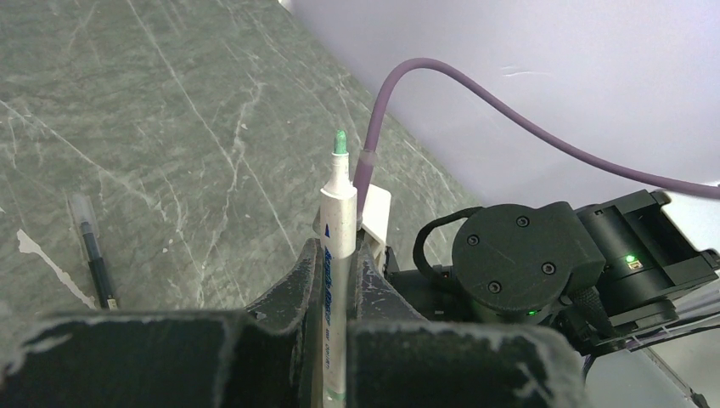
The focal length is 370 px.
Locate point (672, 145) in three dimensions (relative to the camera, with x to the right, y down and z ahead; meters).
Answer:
(0.517, -0.099, 0.597)

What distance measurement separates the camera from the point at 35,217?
0.922 feet

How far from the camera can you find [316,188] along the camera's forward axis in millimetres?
485

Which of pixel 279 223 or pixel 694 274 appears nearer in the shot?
pixel 694 274

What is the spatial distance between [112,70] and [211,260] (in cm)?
25.2

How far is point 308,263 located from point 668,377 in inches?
39.47

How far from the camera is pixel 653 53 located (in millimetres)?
561

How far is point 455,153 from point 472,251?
61.5 centimetres

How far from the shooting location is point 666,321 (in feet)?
0.715

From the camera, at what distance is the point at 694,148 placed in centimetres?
58.5

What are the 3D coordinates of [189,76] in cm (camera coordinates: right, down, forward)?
(-21.9, -16.7, 47.1)

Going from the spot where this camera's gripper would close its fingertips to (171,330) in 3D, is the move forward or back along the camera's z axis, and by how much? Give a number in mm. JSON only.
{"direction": "back", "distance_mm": 116}

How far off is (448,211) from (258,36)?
1.464 ft

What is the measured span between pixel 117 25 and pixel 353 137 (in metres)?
0.350

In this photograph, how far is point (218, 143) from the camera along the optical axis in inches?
17.05

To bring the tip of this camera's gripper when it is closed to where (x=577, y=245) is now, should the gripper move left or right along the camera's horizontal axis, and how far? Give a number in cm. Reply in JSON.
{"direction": "right", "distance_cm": 11.2}

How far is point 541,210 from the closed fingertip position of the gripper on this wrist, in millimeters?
109

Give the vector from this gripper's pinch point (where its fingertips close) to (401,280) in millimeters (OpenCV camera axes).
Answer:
(37, 37, 120)

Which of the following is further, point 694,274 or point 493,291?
point 694,274

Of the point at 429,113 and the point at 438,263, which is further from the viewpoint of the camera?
the point at 429,113

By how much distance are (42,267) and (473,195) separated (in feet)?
2.172

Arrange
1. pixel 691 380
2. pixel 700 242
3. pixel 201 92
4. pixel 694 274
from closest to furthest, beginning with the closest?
pixel 694 274 → pixel 201 92 → pixel 700 242 → pixel 691 380

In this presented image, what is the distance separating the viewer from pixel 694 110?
1.857 feet

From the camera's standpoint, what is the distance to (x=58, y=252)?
27.6 cm

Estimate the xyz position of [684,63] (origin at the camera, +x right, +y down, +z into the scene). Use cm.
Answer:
(49.3, -21.6, 54.9)

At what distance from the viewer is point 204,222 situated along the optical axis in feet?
1.187

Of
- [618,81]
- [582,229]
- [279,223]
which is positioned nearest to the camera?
[582,229]
